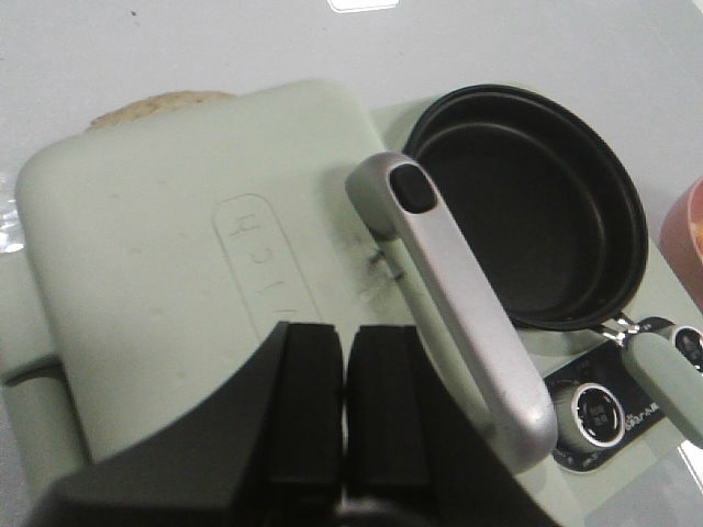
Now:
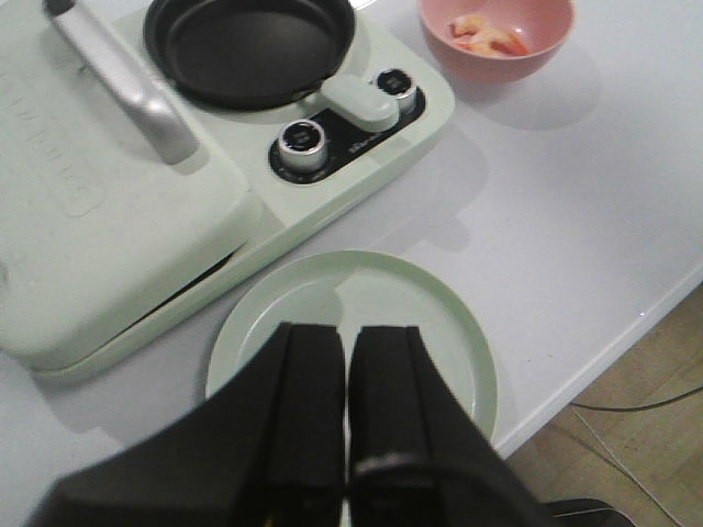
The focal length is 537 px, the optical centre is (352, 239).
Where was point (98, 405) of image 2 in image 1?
out of view
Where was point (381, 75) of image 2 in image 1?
[678, 333]
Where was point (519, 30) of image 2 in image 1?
out of view
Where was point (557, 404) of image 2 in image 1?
out of view
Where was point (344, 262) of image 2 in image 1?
out of view
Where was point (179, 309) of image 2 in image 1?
out of view
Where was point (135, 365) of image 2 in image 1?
out of view
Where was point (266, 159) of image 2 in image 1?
hidden
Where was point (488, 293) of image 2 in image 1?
out of view
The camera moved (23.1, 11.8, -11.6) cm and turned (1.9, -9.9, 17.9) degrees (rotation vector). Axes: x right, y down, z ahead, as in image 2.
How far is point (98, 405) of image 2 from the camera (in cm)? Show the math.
In image 1: out of view, so can't triangulate
Estimated depth ~ 35.8 cm
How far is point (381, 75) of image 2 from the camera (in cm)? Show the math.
In image 1: (678, 333)
Lens distortion: small
Corrected for the turn = (678, 333) rotated by (-1.9, 9.9, -17.9) degrees = (841, 230)
Disparity in x = 841 - 381 = 460 px
Pixels from centre = 841 - 352 = 489 px
Depth = (focal length * move right - pixels from centre * move ahead) / disparity = (537 * 23.1 - 489 * (-11.6)) / 460 = (12404.7 - (-5672.4)) / 460 = 18077.1 / 460 = 39.3 cm
